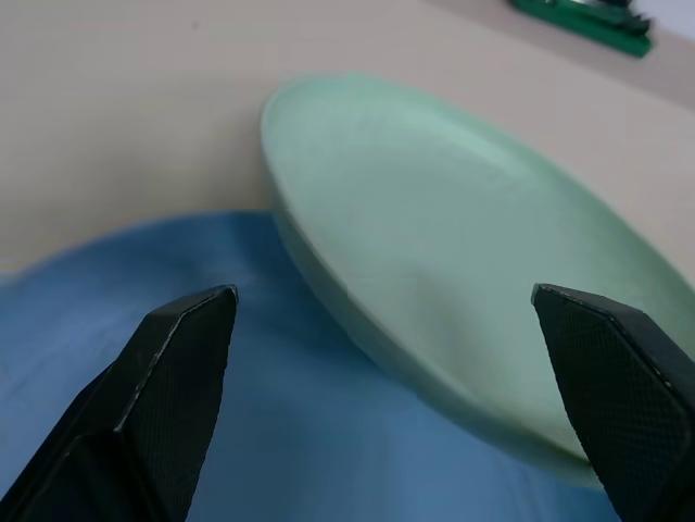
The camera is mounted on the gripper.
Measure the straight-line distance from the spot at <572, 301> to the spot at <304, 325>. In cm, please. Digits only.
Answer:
7.9
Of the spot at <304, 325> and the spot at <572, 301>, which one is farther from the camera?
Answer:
spot at <304, 325>
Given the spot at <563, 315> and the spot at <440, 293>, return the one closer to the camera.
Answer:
spot at <563, 315>
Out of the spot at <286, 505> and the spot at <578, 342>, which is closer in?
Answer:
spot at <578, 342>
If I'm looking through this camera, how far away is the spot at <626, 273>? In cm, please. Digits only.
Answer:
19.4
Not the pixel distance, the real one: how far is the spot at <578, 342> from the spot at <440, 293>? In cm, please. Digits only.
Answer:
7.2
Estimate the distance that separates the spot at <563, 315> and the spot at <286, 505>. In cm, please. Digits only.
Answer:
8.1
